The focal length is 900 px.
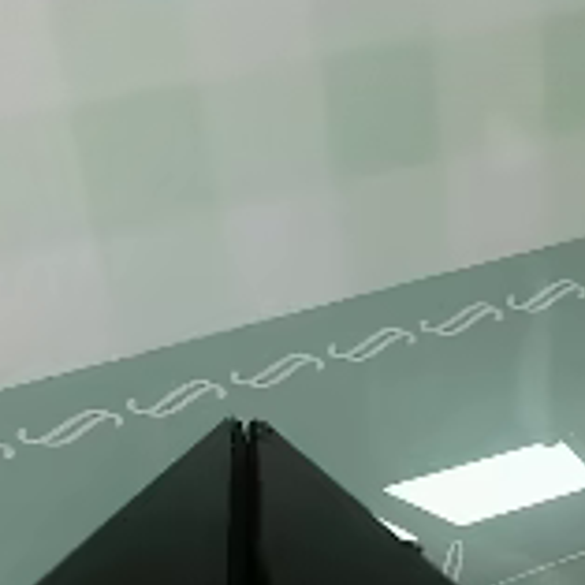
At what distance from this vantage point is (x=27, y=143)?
258 mm

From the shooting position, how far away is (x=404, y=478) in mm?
332

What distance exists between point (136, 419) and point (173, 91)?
0.346 feet

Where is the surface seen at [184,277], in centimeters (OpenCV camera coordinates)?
(-3.4, -0.5, 28.4)

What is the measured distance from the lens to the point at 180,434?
29.8 centimetres

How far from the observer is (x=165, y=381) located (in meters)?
0.291

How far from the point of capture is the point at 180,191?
0.909 ft

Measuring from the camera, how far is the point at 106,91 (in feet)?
0.860

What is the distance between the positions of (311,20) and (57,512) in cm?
17.7

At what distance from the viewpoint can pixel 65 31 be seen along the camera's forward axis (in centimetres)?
25.4

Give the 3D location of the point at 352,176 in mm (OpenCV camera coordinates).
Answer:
(19, -38, 295)

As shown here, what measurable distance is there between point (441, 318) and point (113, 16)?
15.0 centimetres

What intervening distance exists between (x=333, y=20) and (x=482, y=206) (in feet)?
0.274

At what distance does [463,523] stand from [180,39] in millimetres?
208

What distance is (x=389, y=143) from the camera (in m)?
0.296

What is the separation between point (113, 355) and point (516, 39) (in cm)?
16.8

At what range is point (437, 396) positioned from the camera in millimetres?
328

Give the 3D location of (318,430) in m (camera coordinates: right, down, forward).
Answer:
(0.009, 0.049, 0.315)
